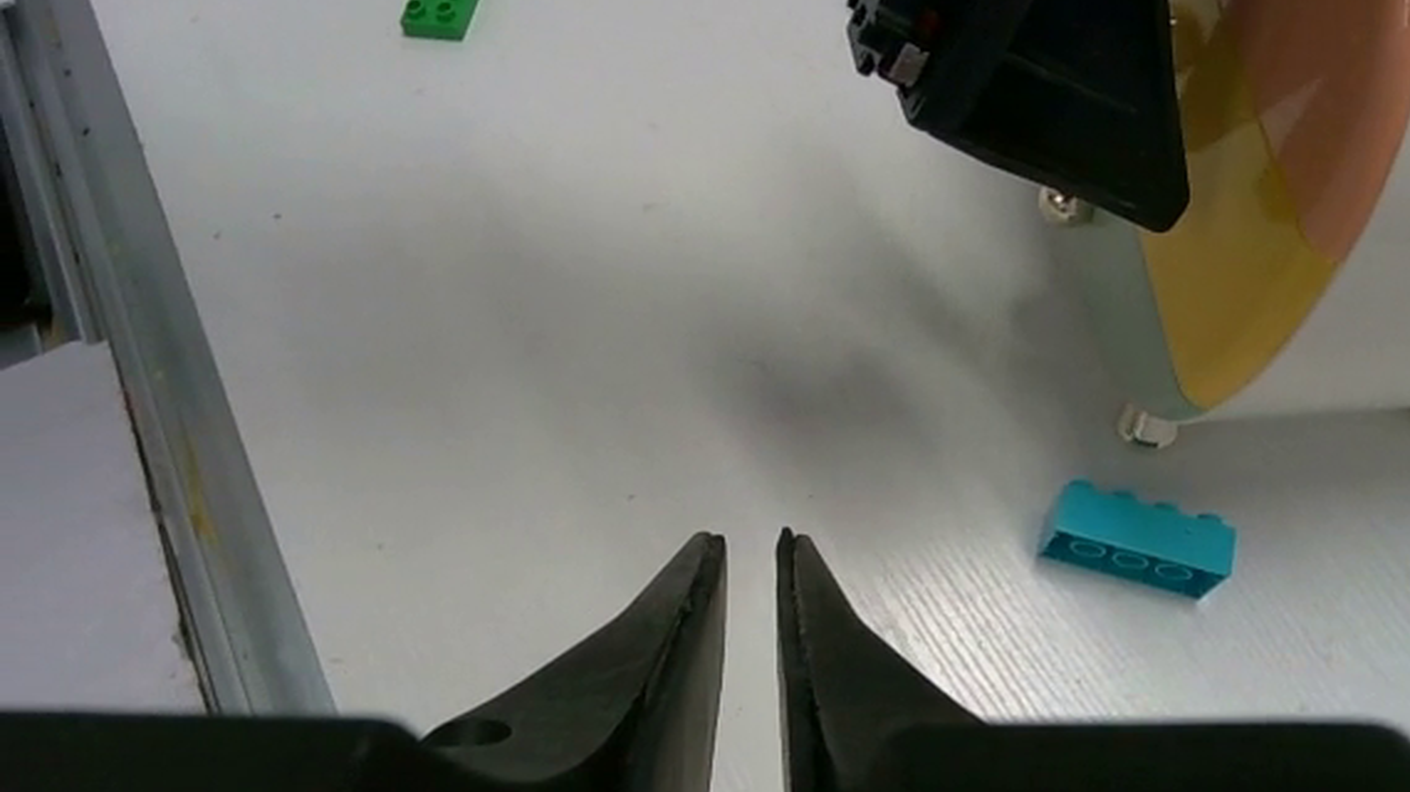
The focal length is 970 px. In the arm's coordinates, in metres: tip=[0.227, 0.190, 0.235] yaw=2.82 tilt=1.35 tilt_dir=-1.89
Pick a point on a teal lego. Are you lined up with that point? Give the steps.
Teal lego: pixel (1151, 545)
Where the gripper would land if lowered straight down: (781, 773)
Error right in the picture ~ 0.132 m
Error up in the picture ~ 0.075 m
Picture right, in the arm's axes = (cos(yaw), sin(yaw)) = (cos(2.82), sin(2.82)) = (-0.949, 0.316)
Picture up, in the arm's axes = (-sin(yaw), cos(yaw)) = (-0.316, -0.949)
Move = error right * picture right + error up * picture up = 0.132 * (-0.949, 0.316) + 0.075 * (-0.316, -0.949) = (-0.149, -0.029) m
New position = tip + move = (0.227, 0.190) + (-0.149, -0.029) = (0.078, 0.161) m
Distance to move = sqrt((-0.149)**2 + (-0.029)**2) = 0.152 m
Lined up (within 0.02 m)? 0.152 >= 0.02, so no
